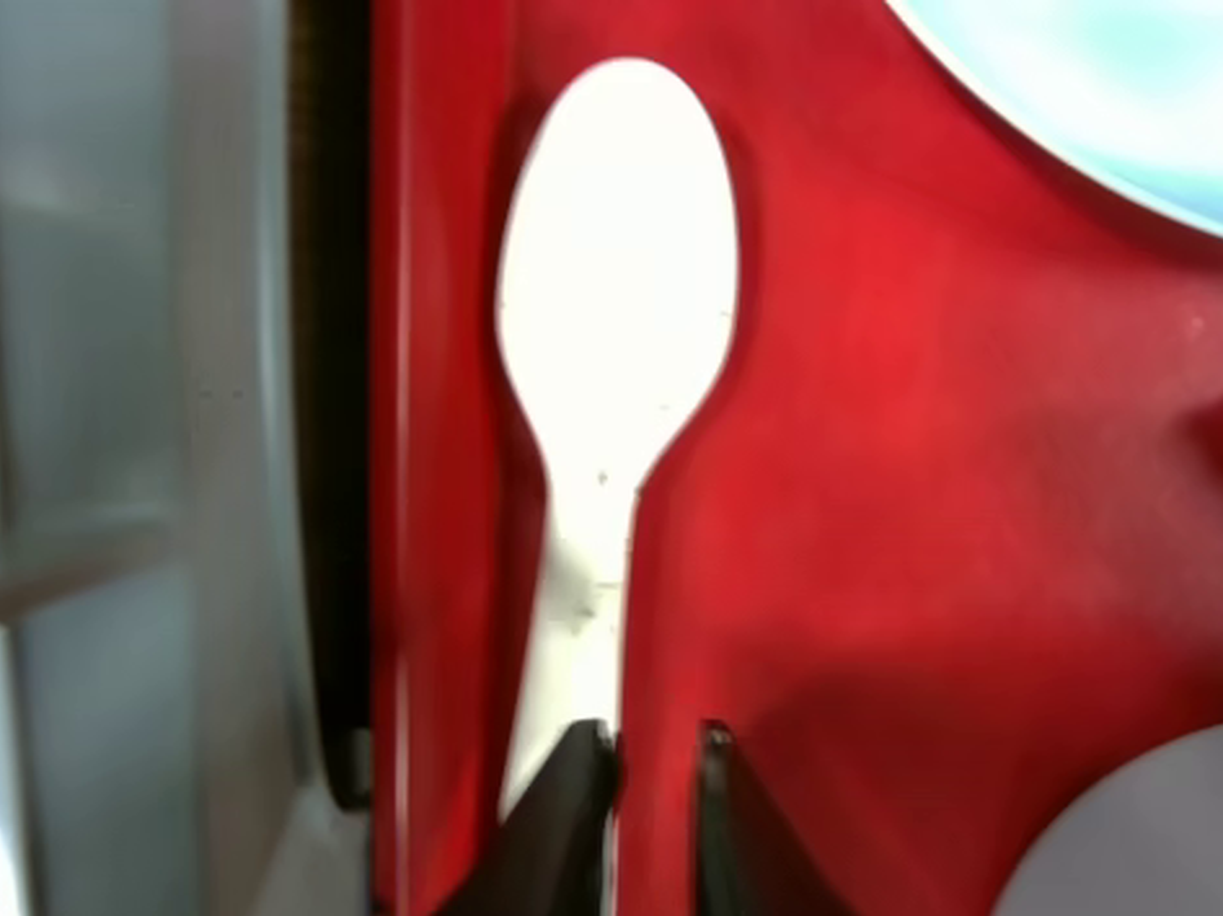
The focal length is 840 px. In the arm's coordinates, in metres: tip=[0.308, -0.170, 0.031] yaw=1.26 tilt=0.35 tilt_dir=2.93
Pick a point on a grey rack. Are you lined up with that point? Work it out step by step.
Grey rack: at (109, 467)
Going straight down, the gripper lands at: (659, 653)
Gap right in the image: about -0.048 m
Gap up in the image: about 0.035 m
Image right, in the arm's axes = (cos(yaw), sin(yaw)) = (cos(1.26), sin(1.26)) = (0.306, 0.952)
Image up, in the arm's axes = (-sin(yaw), cos(yaw)) = (-0.952, 0.306)
Move = gap right * image right + gap up * image up = -0.048 * (0.306, 0.952) + 0.035 * (-0.952, 0.306) = (-0.048, -0.035) m
Goal = tip + move = (0.308, -0.170) + (-0.048, -0.035) = (0.260, -0.205) m
Length of the move = sqrt((-0.048)^2 + (-0.035)^2) = 0.059 m
Lined up (within 0.02 m)? 0.059 >= 0.02, so no
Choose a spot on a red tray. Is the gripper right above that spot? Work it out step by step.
Red tray: at (914, 467)
Going straight down, the gripper lands at: (659, 653)
Gap right in the image: about 0.039 m
Gap up in the image: about 0.030 m
Image right, in the arm's axes = (cos(yaw), sin(yaw)) = (cos(1.26), sin(1.26)) = (0.306, 0.952)
Image up, in the arm's axes = (-sin(yaw), cos(yaw)) = (-0.952, 0.306)
Move = gap right * image right + gap up * image up = 0.039 * (0.306, 0.952) + 0.030 * (-0.952, 0.306) = (-0.017, 0.046) m
Goal = tip + move = (0.308, -0.170) + (-0.017, 0.046) = (0.291, -0.124) m
Length of the move = sqrt((-0.017)^2 + 0.046^2) = 0.049 m
Lined up (within 0.02 m)? 0.049 >= 0.02, so no
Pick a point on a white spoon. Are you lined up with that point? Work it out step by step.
White spoon: at (619, 285)
Going straight down, the gripper lands at: (659, 653)
Gap right in the image: about -0.005 m
Gap up in the image: about 0.056 m
Image right, in the arm's axes = (cos(yaw), sin(yaw)) = (cos(1.26), sin(1.26)) = (0.306, 0.952)
Image up, in the arm's axes = (-sin(yaw), cos(yaw)) = (-0.952, 0.306)
Move = gap right * image right + gap up * image up = -0.005 * (0.306, 0.952) + 0.056 * (-0.952, 0.306) = (-0.055, 0.012) m
Goal = tip + move = (0.308, -0.170) + (-0.055, 0.012) = (0.253, -0.158) m
Length of the move = sqrt((-0.055)^2 + 0.012^2) = 0.056 m
Lined up (within 0.02 m)? 0.056 >= 0.02, so no
